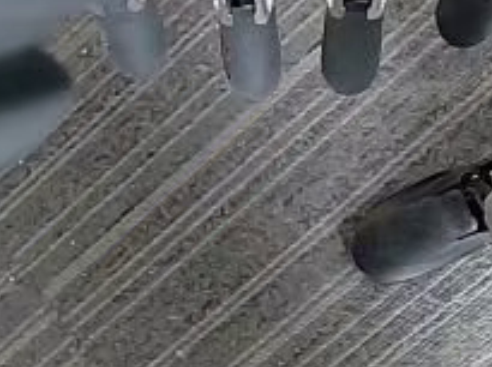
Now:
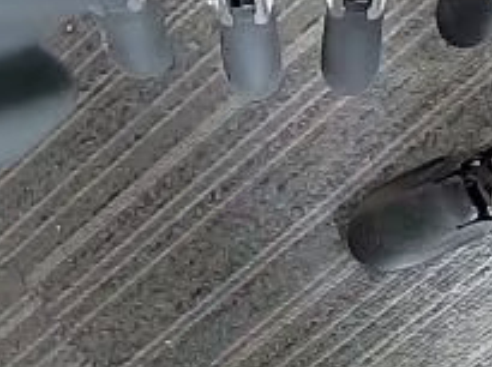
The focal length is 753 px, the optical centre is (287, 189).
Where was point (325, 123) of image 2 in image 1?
[329, 140]
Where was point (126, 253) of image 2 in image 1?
[138, 266]
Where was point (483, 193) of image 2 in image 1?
[480, 204]
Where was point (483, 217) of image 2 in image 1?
[482, 228]
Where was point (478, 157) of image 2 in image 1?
[477, 170]
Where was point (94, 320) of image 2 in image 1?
[107, 332]
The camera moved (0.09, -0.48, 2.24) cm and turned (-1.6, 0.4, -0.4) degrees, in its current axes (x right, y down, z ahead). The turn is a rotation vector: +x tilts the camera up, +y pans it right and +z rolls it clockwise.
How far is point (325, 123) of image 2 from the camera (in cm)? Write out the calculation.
Same point in image 1: (329, 140)
Lens distortion: small
With the camera's turn undone = (329, 140) rotated by (1.6, -0.4, 0.4) degrees = (324, 119)
Disparity in y = 119 − 123 = -4 px, too small to triangulate
Depth by eye ≈ 57.3 cm
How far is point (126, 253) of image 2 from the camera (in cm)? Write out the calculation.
Same point in image 1: (138, 266)
Lens distortion: small
With the camera's turn undone = (138, 266) rotated by (1.6, -0.4, 0.4) degrees = (132, 244)
Disparity in y = 244 − 253 = -9 px, too small to triangulate
Depth by eye ≈ 60.6 cm
